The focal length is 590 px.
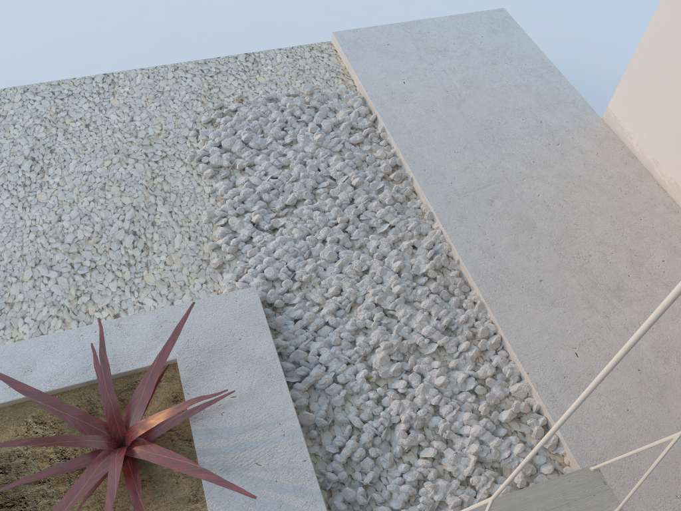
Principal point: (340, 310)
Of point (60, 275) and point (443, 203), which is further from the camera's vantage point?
point (443, 203)

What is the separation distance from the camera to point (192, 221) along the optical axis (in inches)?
98.1

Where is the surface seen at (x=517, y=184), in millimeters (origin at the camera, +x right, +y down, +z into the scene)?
(798, -569, 2642)

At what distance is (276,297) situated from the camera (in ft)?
7.42

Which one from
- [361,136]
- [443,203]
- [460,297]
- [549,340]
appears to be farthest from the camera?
[361,136]

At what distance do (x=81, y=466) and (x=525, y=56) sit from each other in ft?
9.73

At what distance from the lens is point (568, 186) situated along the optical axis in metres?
2.65

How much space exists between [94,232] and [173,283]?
44 centimetres

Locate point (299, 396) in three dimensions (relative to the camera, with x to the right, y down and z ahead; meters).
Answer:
(-0.14, 0.29, 2.03)

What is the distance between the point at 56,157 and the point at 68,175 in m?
0.14

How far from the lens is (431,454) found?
193 cm

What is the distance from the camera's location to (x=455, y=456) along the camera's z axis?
192 cm

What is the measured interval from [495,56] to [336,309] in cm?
187

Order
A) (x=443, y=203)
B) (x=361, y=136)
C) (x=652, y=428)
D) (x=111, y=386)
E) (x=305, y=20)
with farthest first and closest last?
1. (x=305, y=20)
2. (x=361, y=136)
3. (x=443, y=203)
4. (x=652, y=428)
5. (x=111, y=386)

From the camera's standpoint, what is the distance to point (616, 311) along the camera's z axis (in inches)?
89.5

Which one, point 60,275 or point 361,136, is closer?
point 60,275

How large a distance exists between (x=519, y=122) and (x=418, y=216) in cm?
81

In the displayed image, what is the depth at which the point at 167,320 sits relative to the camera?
2076mm

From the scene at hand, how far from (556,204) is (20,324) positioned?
223 cm

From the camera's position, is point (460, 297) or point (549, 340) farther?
point (460, 297)

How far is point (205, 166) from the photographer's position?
2626 mm

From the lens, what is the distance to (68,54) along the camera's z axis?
4164mm

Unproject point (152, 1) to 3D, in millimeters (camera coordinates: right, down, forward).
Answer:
(-1473, -2424, 4602)
